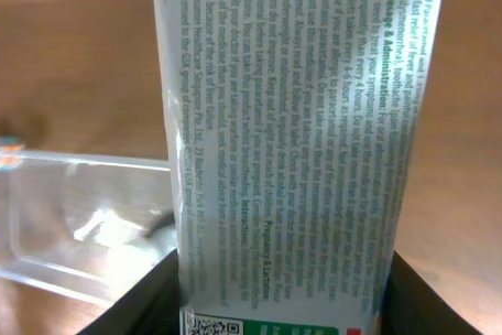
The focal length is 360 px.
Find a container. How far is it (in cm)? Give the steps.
Location: (71, 208)
Endpoints: (71, 296), (81, 156)
Span in pixels = √((81 − 71)² + (296 − 156)²) = 140 px
Actual span ≈ 18.7 cm
Distance from the camera = focal length × actual span / span in pixels = 360 × 18.7 / 140 = 48.1 cm
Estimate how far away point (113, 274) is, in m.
0.442
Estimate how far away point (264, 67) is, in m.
0.065
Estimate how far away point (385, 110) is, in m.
0.065
